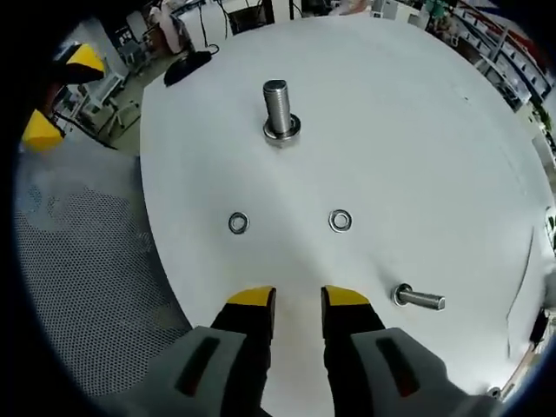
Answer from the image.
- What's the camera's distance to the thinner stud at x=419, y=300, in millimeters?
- 94 millimeters.
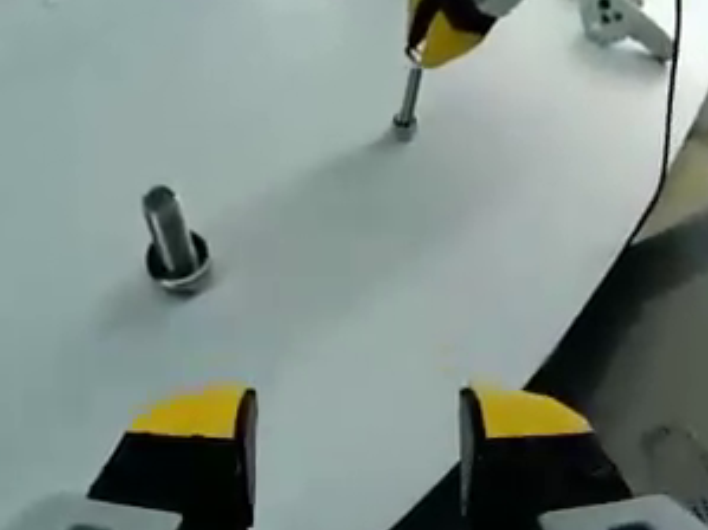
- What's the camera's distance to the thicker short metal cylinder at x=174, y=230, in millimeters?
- 237 millimeters.
